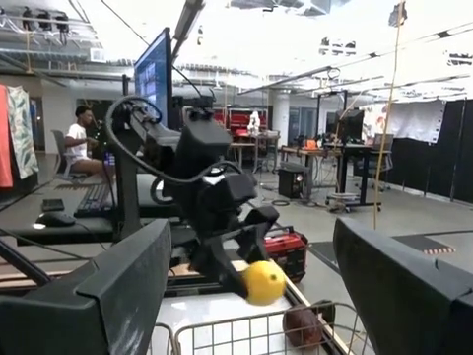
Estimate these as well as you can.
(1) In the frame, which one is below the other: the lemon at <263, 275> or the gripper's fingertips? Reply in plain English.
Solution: The lemon at <263, 275> appears below the gripper's fingertips in the frame.
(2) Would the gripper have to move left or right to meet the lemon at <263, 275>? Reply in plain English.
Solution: Relative to the end effector, the lemon at <263, 275> falls on the right.
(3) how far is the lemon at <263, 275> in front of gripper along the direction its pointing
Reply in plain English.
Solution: The lemon at <263, 275> lies ahead of the gripper tips, along the gripper axis, by 226 mm.
